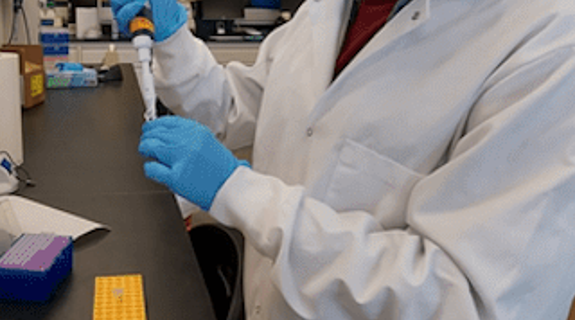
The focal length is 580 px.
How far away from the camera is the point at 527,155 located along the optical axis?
702 millimetres

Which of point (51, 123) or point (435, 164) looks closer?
point (435, 164)

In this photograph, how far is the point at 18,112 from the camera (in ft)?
4.48

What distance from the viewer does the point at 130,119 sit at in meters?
1.98

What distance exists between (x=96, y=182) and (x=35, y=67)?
1.03 metres

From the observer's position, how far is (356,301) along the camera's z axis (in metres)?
0.70

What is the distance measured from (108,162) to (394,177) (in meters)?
0.91

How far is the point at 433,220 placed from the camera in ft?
2.36

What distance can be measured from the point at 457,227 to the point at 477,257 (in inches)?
1.4

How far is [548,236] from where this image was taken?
699mm

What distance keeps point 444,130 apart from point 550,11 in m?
0.20

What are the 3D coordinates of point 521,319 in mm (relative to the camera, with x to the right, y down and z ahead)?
(251, 170, 724)

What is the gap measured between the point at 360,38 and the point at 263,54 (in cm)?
32

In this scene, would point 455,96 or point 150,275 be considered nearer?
point 455,96

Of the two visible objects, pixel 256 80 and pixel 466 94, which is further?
pixel 256 80

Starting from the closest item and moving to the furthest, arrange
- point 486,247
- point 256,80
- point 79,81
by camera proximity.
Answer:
point 486,247, point 256,80, point 79,81

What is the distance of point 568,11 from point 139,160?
1.07 metres

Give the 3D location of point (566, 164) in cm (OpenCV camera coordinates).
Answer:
(29, 0, 69)

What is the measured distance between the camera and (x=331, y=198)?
0.86 m

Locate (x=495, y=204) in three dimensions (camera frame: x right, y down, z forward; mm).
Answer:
(219, 42, 690)

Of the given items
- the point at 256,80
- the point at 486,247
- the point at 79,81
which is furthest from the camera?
the point at 79,81

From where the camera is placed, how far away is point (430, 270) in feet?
2.26

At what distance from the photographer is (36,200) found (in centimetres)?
120
